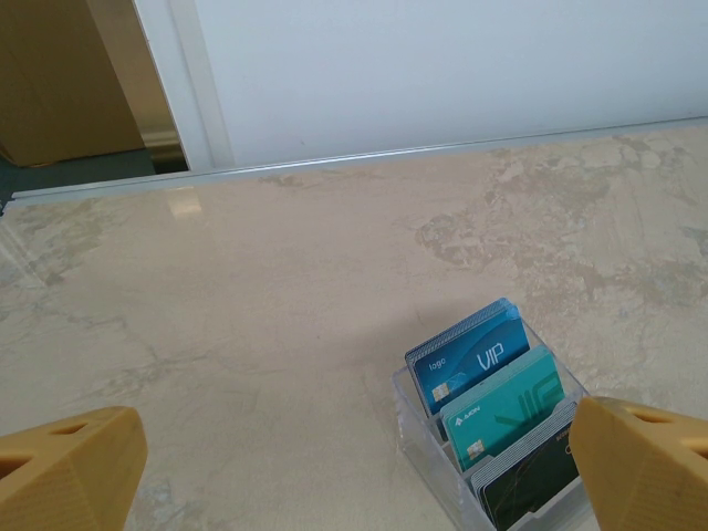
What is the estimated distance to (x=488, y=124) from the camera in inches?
25.62

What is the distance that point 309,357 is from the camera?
348 millimetres

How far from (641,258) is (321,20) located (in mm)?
436

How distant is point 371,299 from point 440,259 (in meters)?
0.085

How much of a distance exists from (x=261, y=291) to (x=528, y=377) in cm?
23.7

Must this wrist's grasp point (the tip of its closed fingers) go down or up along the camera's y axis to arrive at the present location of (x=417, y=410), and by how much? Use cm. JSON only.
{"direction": "down", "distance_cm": 5.5}

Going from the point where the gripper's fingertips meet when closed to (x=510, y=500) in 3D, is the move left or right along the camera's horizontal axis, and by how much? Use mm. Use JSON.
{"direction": "right", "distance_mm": 87}

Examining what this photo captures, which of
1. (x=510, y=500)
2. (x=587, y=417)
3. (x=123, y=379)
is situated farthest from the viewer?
(x=123, y=379)

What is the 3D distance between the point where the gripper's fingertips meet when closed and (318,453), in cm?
22.5

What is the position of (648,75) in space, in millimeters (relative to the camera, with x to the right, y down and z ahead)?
(444, -277, 633)

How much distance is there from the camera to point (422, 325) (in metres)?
0.367

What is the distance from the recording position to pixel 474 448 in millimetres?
250

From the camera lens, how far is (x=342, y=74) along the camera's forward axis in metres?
0.563

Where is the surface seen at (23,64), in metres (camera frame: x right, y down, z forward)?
(-1.323, -0.804, 1.733)

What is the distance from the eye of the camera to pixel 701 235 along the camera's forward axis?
43.4cm

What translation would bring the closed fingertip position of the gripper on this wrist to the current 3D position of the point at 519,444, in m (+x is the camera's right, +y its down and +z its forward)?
(0.096, 0.070, 0.151)

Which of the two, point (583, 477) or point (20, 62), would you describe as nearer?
point (583, 477)

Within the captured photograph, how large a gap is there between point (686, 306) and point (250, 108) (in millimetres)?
534

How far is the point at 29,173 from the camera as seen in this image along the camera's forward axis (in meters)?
2.013

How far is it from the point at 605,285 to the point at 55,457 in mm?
428

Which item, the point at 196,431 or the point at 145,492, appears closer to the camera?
the point at 145,492

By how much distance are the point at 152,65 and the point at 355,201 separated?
0.988 ft

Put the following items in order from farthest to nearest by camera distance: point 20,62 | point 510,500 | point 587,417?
point 20,62 → point 510,500 → point 587,417

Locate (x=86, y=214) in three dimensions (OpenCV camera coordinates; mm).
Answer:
(-299, -55, 487)

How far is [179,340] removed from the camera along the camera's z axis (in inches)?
14.29

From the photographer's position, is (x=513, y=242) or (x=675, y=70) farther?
(x=675, y=70)

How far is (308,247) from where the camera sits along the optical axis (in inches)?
17.23
